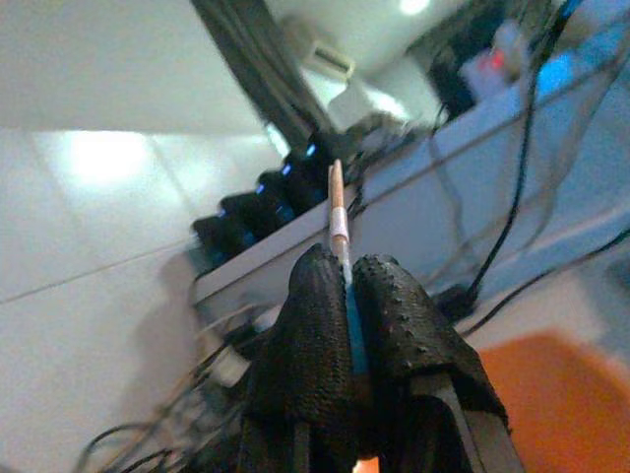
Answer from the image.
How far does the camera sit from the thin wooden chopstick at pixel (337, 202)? It's about 145 millimetres away.
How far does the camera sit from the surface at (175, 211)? It's about 846 millimetres away.
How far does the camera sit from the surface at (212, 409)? It's about 662 millimetres away.
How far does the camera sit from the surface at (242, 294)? It's about 733 millimetres away.
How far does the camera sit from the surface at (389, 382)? It's about 61 millimetres away.
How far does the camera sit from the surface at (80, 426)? It's about 527 millimetres away.
